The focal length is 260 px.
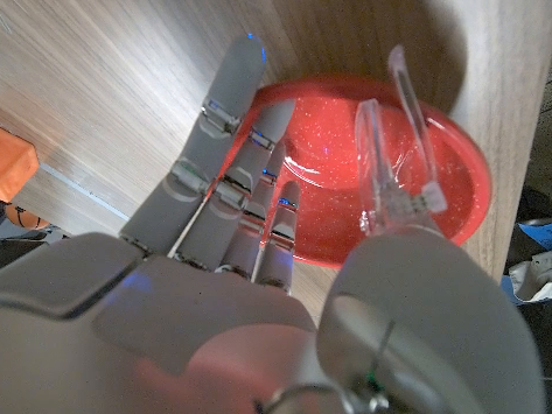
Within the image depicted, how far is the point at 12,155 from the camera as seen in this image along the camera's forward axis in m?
0.281

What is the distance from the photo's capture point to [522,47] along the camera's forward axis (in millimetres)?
117

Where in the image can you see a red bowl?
(458, 162)

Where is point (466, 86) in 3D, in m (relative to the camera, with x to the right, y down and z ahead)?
(0.099, -0.058, 0.135)

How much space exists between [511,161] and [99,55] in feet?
0.905

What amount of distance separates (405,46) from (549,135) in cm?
139.5

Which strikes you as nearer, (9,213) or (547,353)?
(9,213)

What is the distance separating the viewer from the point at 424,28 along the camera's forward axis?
121 mm

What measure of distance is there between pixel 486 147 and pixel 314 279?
30.8 centimetres

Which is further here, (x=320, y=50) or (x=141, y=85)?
(x=141, y=85)

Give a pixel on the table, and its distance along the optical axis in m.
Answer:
(85, 68), 0.189 m

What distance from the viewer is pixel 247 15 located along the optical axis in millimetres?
135

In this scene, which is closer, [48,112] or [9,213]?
[48,112]

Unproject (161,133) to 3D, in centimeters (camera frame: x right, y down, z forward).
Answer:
(-9.9, -5.9, 22.6)

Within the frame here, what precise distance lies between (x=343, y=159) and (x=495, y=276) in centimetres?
23.8

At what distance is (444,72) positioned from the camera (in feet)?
0.435

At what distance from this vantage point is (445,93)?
14.1 cm

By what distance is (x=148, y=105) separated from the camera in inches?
8.02

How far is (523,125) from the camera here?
5.63 inches
